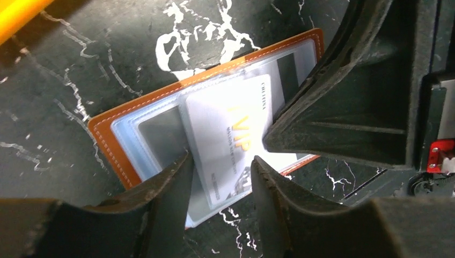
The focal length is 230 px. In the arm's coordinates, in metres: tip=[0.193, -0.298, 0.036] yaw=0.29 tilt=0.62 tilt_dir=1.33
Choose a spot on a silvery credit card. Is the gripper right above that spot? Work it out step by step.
Silvery credit card: at (228, 142)
Going straight down, the gripper lands at: (217, 155)
Offset right in the picture ≈ 0.008 m
Offset up in the picture ≈ 0.008 m
Picture right, in the arm's axes = (cos(yaw), sin(yaw)) = (cos(0.29), sin(0.29)) = (0.958, 0.286)
Picture up, in the arm's axes = (-sin(yaw), cos(yaw)) = (-0.286, 0.958)
Move = offset right × picture right + offset up × picture up = 0.008 × (0.958, 0.286) + 0.008 × (-0.286, 0.958) = (0.005, 0.010) m
New position = tip + move = (0.193, -0.298) + (0.005, 0.010) = (0.198, -0.288) m
Distance to move = √(0.005² + 0.010²) = 0.011 m
Lined up (within 0.02 m)? 0.011 < 0.02, so yes
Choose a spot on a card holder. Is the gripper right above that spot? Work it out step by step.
Card holder: at (107, 134)
Going straight down, the gripper lands at: (217, 155)
Offset right in the picture ≈ -0.064 m
Offset up in the picture ≈ 0.019 m
Picture right, in the arm's axes = (cos(yaw), sin(yaw)) = (cos(0.29), sin(0.29)) = (0.958, 0.286)
Picture up, in the arm's axes = (-sin(yaw), cos(yaw)) = (-0.286, 0.958)
Move = offset right × picture right + offset up × picture up = -0.064 × (0.958, 0.286) + 0.019 × (-0.286, 0.958) = (-0.067, 0.000) m
New position = tip + move = (0.193, -0.298) + (-0.067, 0.000) = (0.126, -0.298) m
Distance to move = √((-0.067)² + 0.000²) = 0.067 m
Lined up (within 0.02 m)? 0.067 ≥ 0.02, so no
